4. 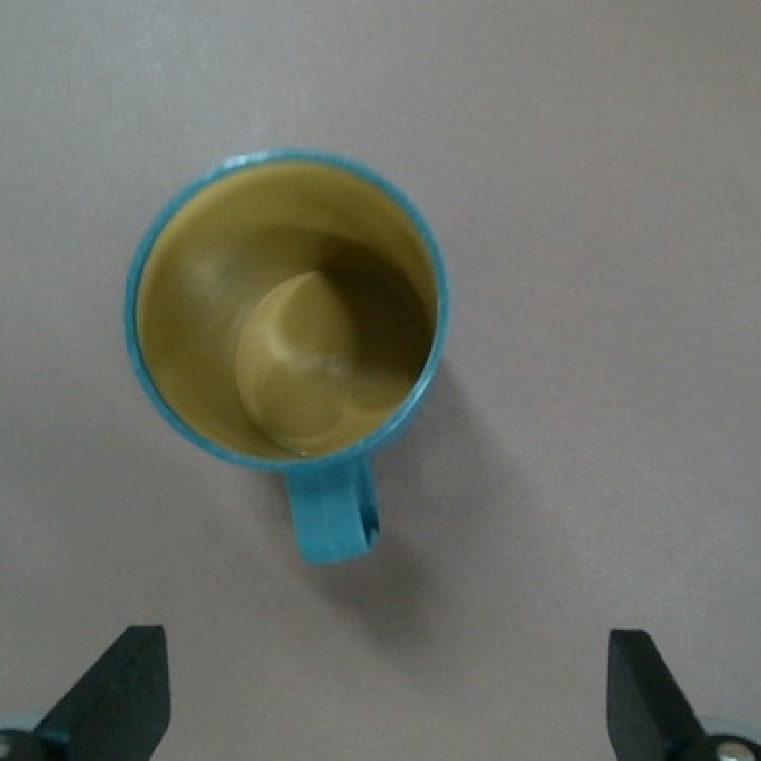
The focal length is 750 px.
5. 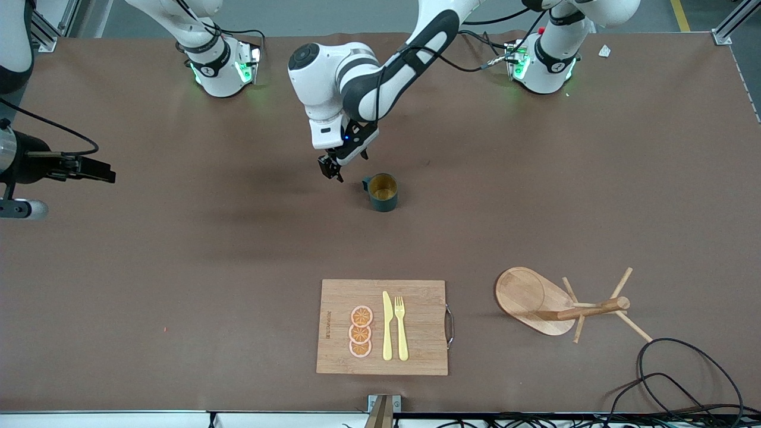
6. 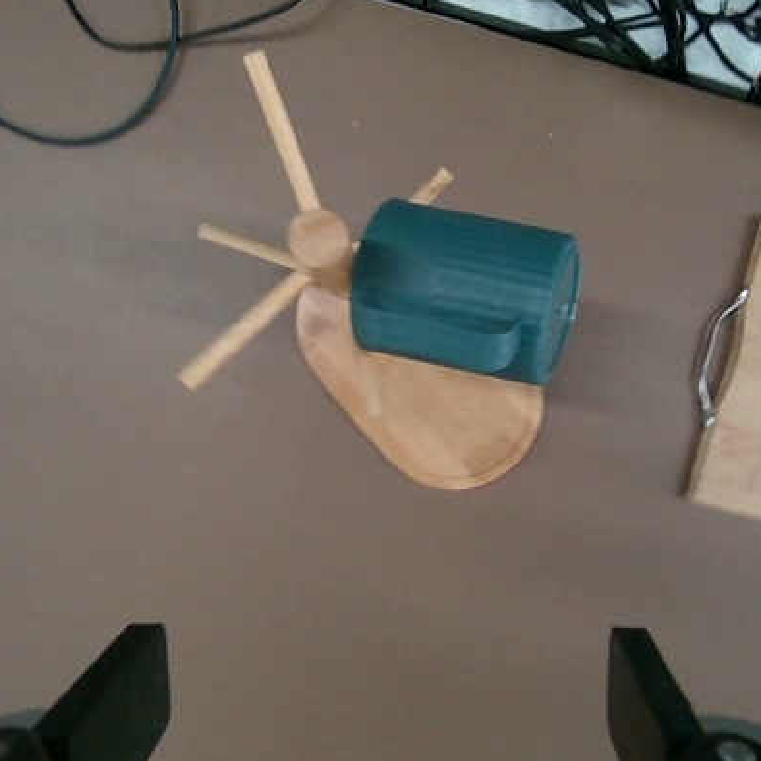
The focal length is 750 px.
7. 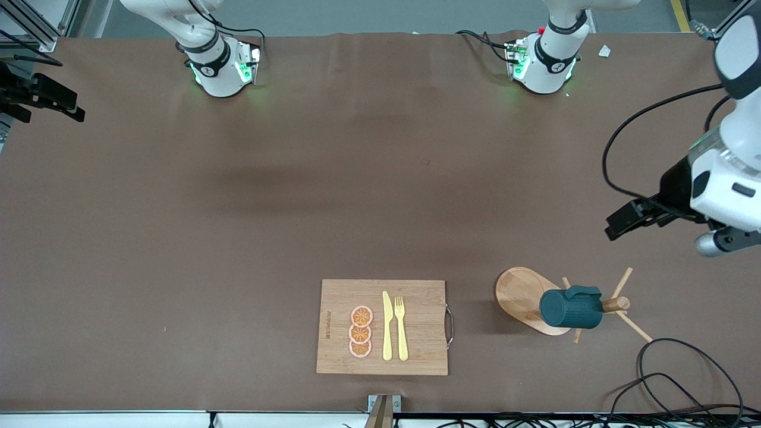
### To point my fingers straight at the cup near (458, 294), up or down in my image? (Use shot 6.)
Camera frame says up.

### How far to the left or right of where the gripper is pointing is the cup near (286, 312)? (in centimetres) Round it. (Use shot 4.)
5 centimetres left or so.

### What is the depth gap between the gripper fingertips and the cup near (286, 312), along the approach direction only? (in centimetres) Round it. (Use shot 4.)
12 centimetres more.

